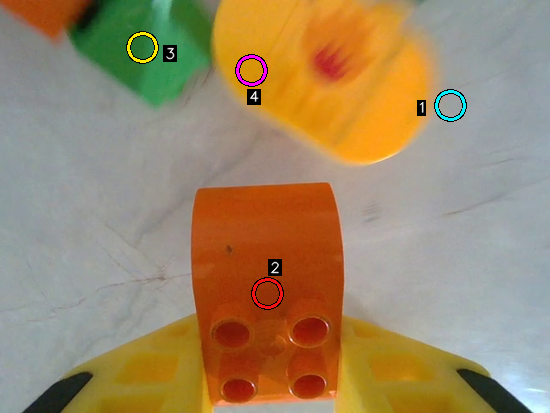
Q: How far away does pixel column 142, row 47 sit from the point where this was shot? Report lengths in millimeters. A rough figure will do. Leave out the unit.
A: 90
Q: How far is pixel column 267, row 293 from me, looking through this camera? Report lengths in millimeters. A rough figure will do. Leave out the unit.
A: 73
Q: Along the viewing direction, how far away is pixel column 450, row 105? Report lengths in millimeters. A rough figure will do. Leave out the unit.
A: 126
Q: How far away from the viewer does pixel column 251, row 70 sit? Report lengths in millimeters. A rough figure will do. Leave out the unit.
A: 87
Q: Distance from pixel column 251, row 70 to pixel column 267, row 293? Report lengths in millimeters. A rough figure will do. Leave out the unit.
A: 56
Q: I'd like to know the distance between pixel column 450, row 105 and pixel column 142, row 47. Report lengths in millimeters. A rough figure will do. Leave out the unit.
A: 109
